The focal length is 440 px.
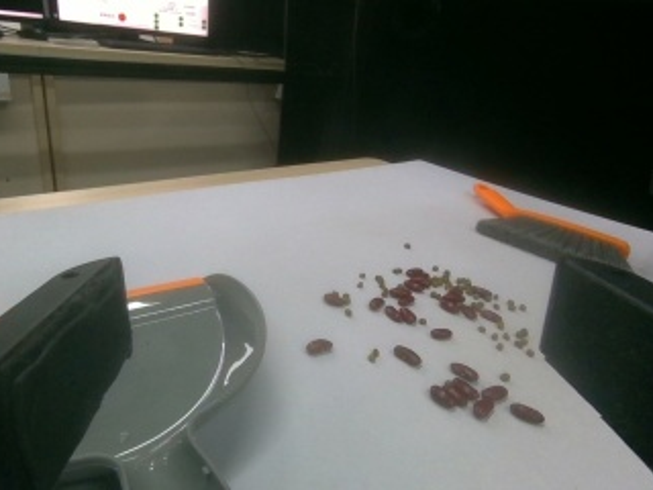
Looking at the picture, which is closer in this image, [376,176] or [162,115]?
[376,176]

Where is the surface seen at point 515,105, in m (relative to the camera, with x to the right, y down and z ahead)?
(0.505, -0.376, 1.228)

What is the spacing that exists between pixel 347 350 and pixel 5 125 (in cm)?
138.0

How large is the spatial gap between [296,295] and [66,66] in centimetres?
98.8

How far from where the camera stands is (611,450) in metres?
0.227

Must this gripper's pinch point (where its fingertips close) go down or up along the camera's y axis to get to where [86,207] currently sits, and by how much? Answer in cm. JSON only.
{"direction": "up", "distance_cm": 4.3}

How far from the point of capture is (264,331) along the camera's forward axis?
255 mm

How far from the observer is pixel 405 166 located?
0.715 meters

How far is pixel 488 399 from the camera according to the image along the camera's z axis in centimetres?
24.7

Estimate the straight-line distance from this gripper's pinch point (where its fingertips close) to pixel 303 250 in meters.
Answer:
0.273

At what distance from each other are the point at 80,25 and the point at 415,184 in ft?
4.868

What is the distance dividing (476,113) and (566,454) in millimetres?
1248

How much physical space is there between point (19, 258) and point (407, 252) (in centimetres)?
31.7

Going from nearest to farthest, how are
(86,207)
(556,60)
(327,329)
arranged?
(327,329) → (86,207) → (556,60)

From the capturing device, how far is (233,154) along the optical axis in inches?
68.57

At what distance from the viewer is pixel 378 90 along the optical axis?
62.41 inches

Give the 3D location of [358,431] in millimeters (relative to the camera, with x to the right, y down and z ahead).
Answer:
(15, 89, 213)

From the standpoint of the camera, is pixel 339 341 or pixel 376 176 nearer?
pixel 339 341

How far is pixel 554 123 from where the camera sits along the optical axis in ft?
3.741

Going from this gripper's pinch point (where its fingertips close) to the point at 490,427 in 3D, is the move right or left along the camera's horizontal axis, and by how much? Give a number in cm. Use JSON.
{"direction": "right", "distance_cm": 8.2}

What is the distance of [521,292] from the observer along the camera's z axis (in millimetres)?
371

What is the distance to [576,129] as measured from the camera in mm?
1093

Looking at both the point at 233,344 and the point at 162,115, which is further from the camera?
the point at 162,115

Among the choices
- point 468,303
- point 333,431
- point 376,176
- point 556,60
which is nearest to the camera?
point 333,431

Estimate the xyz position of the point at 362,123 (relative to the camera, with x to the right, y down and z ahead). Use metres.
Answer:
(0.124, -0.433, 1.594)

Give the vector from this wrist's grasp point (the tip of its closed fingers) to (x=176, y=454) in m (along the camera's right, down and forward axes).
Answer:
(-0.065, 0.082, 0.071)

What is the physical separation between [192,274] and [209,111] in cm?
142.5
